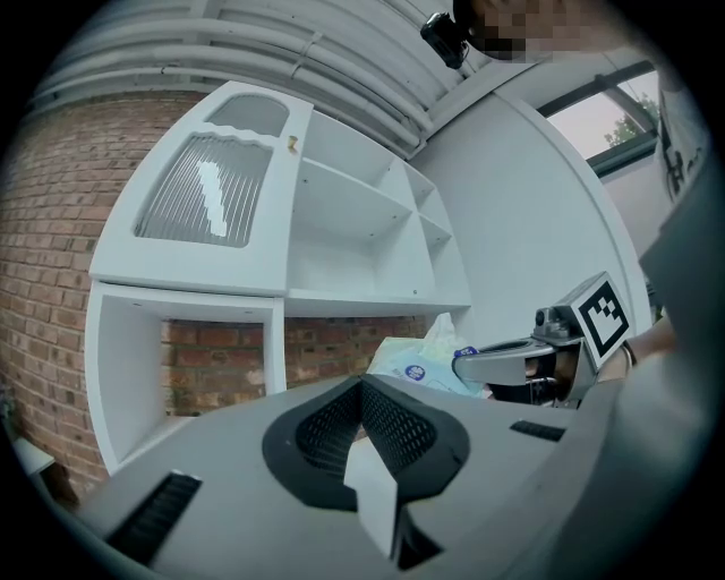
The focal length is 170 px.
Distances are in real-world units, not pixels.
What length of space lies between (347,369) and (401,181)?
76.2 centimetres

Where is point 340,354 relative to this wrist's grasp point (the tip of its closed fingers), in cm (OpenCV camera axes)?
(-9.3, 18.1, 49.5)

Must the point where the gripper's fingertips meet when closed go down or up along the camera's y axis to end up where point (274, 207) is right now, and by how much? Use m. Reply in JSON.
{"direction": "up", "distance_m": 0.188}

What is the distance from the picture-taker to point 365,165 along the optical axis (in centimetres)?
64.9

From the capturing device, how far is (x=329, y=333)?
0.60 meters

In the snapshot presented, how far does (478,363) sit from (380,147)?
78.3 centimetres

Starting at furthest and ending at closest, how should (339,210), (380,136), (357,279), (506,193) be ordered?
(380,136), (506,193), (357,279), (339,210)

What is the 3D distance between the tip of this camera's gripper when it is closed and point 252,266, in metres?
0.20

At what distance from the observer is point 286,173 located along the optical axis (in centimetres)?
27.1

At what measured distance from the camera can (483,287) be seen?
858mm

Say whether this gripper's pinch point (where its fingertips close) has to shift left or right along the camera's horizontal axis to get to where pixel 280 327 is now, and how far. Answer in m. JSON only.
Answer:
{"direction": "left", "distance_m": 0.125}

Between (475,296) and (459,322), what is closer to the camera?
(459,322)

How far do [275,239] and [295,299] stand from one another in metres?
0.10

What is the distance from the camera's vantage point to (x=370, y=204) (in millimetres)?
500

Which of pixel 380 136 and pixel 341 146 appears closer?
pixel 341 146

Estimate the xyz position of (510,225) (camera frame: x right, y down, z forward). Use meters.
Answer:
(0.811, -0.358, 0.740)

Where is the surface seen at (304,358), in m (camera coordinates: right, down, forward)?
(-0.194, 0.223, 0.523)

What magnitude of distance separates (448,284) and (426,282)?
28.0 cm

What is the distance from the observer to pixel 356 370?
0.62 meters

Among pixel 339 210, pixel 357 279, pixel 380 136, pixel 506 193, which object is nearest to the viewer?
pixel 339 210

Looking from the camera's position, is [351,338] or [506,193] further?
[506,193]

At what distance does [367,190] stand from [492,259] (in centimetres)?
81.6

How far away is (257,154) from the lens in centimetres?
25.2

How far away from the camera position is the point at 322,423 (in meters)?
0.06

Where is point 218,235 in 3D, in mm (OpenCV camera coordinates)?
(-205, -78, 192)

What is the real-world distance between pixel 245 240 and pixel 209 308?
0.368 ft

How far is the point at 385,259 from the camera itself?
643 millimetres
